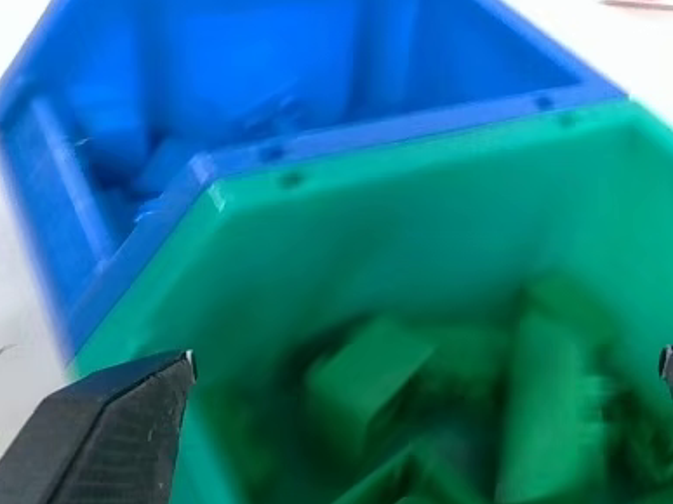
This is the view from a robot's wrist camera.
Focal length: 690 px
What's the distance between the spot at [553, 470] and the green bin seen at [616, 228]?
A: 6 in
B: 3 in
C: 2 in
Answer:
B
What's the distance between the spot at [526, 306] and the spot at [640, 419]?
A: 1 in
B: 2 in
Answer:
B
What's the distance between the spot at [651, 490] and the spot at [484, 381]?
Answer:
2 in
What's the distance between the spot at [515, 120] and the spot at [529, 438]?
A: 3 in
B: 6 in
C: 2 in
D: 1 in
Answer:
A
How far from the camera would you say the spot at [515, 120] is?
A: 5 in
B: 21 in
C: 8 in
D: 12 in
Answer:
C
